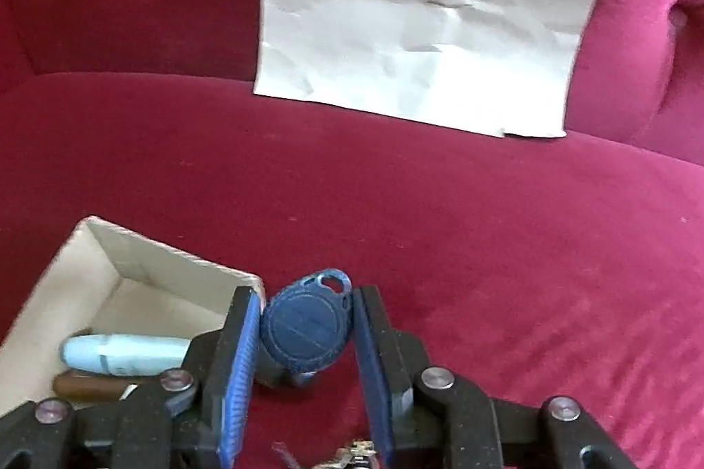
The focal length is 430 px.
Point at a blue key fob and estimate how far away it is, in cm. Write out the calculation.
Location: (305, 322)
Edge pixels: (306, 276), (306, 374)
Apparent size = 374 - 276 = 98 px
Real size: about 3.0 cm
Depth = focal length * real size / apparent size = 430 * 3.0 / 98 = 13.2 cm
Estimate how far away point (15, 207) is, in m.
0.330
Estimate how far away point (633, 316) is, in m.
0.238
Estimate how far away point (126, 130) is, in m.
0.392
